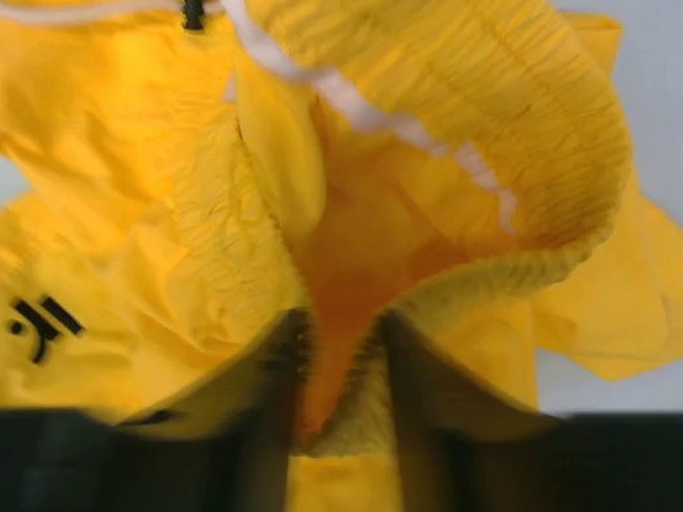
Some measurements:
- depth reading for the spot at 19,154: 20 centimeters.
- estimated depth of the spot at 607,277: 24 centimeters.
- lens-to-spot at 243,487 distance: 7 centimeters.
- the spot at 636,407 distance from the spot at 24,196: 36 centimeters.
